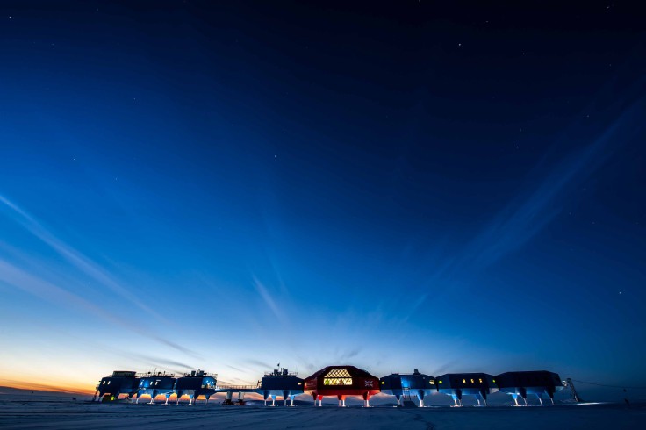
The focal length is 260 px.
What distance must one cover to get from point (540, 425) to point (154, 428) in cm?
1465

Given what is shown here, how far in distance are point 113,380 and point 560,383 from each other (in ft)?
399

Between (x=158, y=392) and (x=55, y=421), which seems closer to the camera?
(x=55, y=421)

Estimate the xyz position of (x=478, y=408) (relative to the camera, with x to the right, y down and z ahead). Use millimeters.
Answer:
(17458, 21687, 29500)

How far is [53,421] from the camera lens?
1123 centimetres

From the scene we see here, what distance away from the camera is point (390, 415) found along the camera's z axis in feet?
64.2

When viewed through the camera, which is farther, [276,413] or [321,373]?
[321,373]

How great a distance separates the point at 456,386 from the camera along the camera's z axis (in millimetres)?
68938

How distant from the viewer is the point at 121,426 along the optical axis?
10078 millimetres

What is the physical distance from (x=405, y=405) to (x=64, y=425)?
54566mm

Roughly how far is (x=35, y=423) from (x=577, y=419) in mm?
23814

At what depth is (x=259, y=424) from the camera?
12078 mm

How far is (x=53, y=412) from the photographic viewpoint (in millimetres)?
17203

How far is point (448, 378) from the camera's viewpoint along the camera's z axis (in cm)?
7006

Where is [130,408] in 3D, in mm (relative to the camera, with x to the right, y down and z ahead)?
(-18673, 18758, 25516)

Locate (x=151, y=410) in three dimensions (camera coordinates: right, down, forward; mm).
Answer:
(-15358, 17479, 23562)

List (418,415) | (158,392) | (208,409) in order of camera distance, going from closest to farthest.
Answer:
(418,415)
(208,409)
(158,392)

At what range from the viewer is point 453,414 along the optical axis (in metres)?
19.3

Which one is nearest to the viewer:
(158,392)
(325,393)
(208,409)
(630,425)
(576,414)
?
(630,425)

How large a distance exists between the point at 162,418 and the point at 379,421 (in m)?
12.0

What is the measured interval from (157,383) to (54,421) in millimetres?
86420

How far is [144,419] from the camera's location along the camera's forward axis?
14.1 metres

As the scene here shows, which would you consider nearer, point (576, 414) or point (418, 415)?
point (576, 414)
